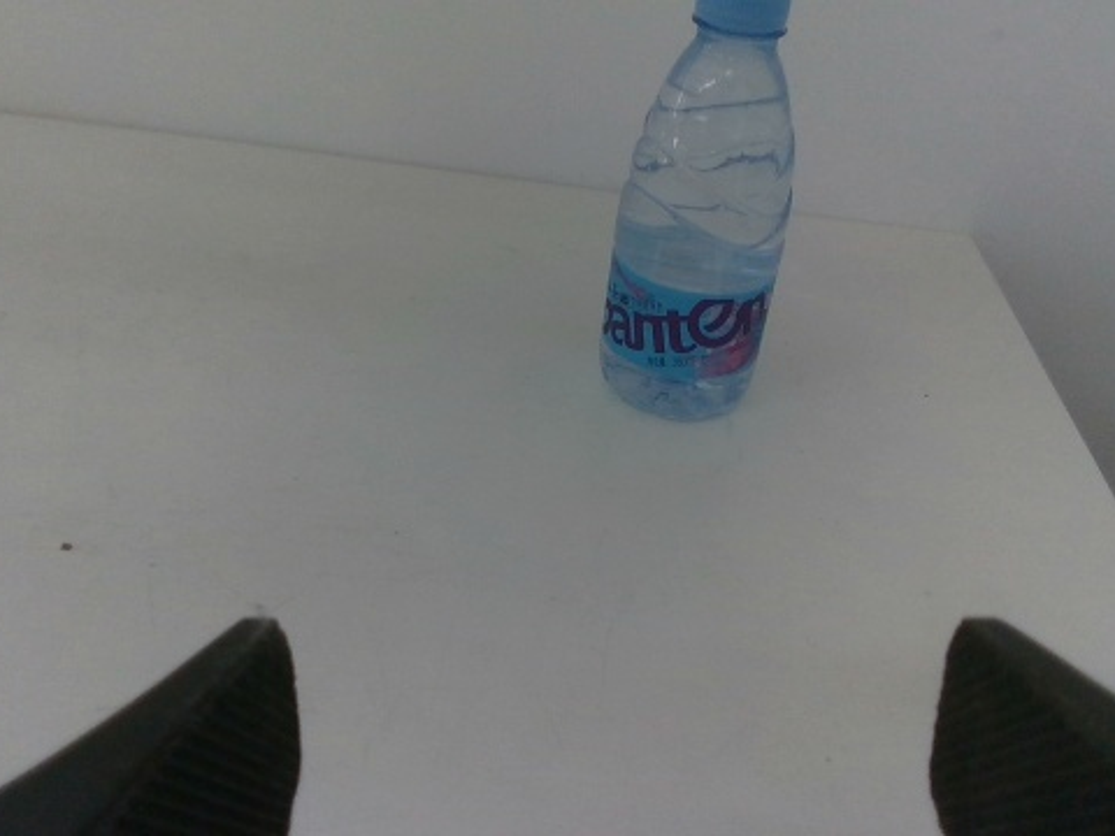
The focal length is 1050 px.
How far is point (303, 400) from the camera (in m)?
0.412
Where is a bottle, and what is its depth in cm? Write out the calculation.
Position in the image: (705, 200)
Endpoints: (624, 190), (786, 220)
Apparent size = sqrt((786 - 624)^2 + (220 - 190)^2) = 165 px
Real size: about 6.3 cm
Distance = focal length * real size / apparent size = 1050 * 6.3 / 165 = 40.1 cm
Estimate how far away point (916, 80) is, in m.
0.586
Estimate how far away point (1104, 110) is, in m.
0.591
